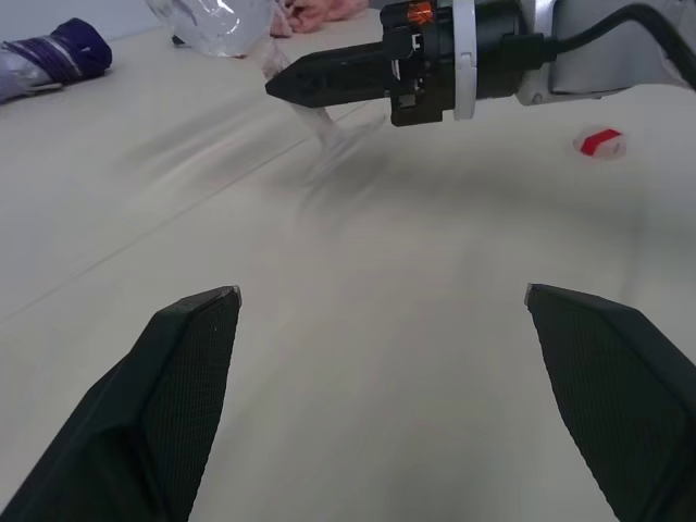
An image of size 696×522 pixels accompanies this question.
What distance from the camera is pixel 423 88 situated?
0.747 ft

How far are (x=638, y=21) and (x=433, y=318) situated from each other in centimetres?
16.0

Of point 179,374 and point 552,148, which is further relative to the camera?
point 552,148

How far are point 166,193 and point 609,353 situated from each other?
0.994 feet

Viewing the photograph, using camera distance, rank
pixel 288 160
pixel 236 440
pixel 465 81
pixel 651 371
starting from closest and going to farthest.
pixel 651 371, pixel 236 440, pixel 465 81, pixel 288 160

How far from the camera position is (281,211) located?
292 millimetres

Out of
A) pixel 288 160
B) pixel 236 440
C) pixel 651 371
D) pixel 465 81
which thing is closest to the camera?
pixel 651 371

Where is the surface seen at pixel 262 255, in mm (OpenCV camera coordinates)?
(-53, -6, 259)

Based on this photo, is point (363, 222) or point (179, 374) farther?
point (363, 222)

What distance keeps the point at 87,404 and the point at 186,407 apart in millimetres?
14

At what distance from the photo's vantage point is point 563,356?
0.088 metres

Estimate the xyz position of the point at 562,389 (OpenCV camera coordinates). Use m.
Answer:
(0.044, 0.026, 0.087)

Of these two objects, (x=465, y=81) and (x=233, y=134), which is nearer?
(x=465, y=81)

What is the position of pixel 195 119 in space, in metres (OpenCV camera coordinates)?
(-0.145, -0.137, 0.398)

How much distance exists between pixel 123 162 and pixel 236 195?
0.365ft

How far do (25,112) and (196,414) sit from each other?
48.2 centimetres

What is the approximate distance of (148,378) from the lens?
0.062 metres

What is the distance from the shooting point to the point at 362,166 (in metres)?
0.330

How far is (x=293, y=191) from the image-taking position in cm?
30.8

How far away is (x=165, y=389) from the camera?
0.064 m

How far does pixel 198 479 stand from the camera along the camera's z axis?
7.4cm

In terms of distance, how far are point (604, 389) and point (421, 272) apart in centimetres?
17.6

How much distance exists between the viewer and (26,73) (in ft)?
1.376
